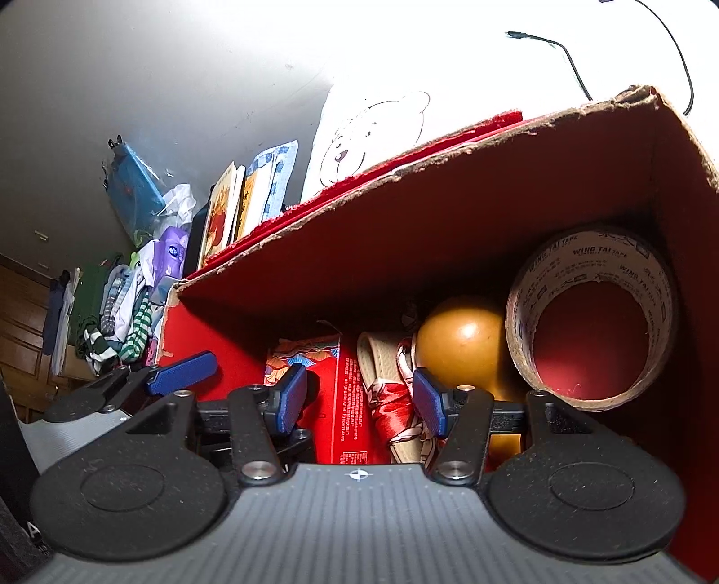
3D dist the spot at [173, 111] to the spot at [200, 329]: 21.4in.
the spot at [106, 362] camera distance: 22.8in.
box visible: Yes.
